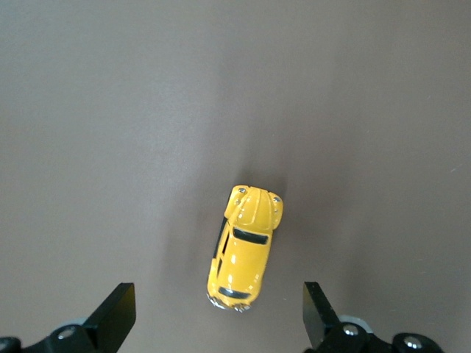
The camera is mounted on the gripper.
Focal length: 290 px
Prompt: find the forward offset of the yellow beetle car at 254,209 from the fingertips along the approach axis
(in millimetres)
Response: ~66 millimetres

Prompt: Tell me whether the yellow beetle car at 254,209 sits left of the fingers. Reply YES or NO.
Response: NO

